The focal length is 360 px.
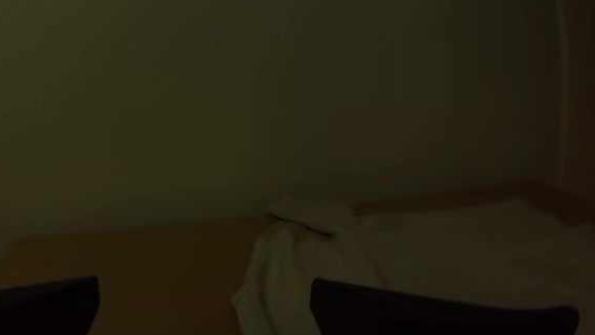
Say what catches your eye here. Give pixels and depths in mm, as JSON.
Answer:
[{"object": "t-shirt", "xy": [301, 325], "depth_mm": 305}]

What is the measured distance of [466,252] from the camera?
455mm

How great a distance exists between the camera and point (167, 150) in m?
0.546

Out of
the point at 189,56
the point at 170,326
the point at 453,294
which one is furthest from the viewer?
the point at 189,56

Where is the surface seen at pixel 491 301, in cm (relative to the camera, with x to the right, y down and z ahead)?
(22.2, 13.6, 33.7)

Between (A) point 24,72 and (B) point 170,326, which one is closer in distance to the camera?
(B) point 170,326

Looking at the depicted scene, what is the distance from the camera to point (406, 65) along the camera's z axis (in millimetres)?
690

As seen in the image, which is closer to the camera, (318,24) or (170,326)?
(170,326)

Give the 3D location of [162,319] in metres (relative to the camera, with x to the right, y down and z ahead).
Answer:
(-0.123, 0.146, 0.303)

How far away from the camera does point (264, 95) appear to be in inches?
23.16

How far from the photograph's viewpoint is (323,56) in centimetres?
61.2

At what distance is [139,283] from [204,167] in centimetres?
25.1

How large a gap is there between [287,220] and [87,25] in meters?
0.428

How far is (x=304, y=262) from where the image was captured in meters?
0.413

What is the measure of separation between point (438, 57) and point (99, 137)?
68.4 centimetres

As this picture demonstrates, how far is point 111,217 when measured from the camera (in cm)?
53.3

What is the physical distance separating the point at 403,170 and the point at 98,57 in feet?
2.008

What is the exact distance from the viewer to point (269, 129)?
23.90 inches
